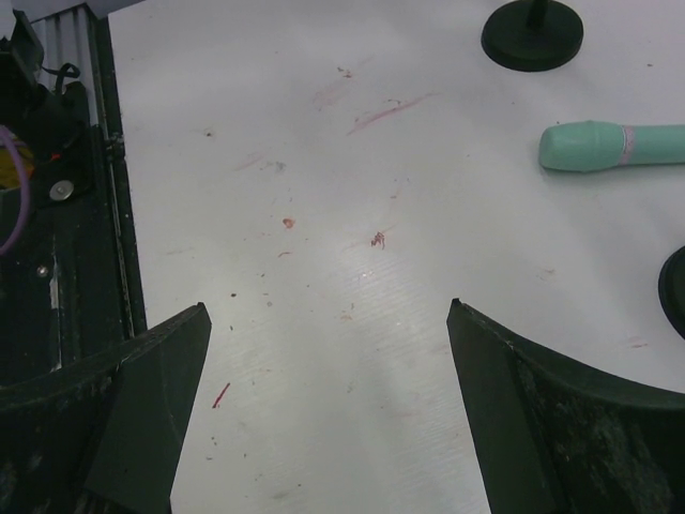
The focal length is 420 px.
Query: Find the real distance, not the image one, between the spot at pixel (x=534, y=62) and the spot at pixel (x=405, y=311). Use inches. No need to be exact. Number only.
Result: 12
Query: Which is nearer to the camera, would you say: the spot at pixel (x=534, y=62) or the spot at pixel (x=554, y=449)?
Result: spot at pixel (x=554, y=449)
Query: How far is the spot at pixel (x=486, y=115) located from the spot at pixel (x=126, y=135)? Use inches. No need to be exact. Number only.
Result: 17
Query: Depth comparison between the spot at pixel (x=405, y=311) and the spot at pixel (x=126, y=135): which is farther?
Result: spot at pixel (x=126, y=135)
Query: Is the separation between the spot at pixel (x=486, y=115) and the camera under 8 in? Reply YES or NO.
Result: NO.
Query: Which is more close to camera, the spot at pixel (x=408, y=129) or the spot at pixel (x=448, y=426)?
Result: spot at pixel (x=448, y=426)
